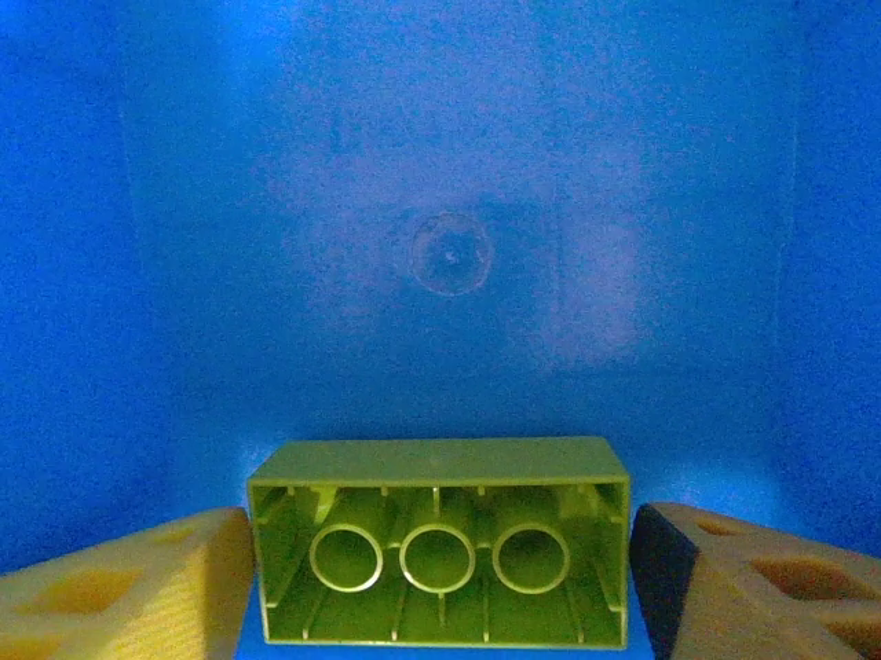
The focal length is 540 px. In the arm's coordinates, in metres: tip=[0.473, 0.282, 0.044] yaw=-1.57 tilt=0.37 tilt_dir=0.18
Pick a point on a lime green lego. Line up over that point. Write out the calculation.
Lime green lego: at (487, 542)
Going straight down, the gripper lands at: (442, 535)
Error right in the image ~ 0.008 m
Error up in the image ~ -0.001 m
Image right, in the arm's axes = (cos(yaw), sin(yaw)) = (cos(-1.57), sin(-1.57)) = (0.001, -1.000)
Image up, in the arm's axes = (-sin(yaw), cos(yaw)) = (1.000, 0.001)
Move = error right * image right + error up * image up = 0.008 * (0.001, -1.000) + (-0.001) * (1.000, 0.001) = (-0.001, -0.008) m
Target = tip + move = (0.473, 0.282) + (-0.001, -0.008) = (0.472, 0.274) m
Length of the move = sqrt((-0.001)**2 + (-0.008)**2) = 0.008 m
Lined up before the move (within 0.02 m)? 0.008 < 0.02, so yes
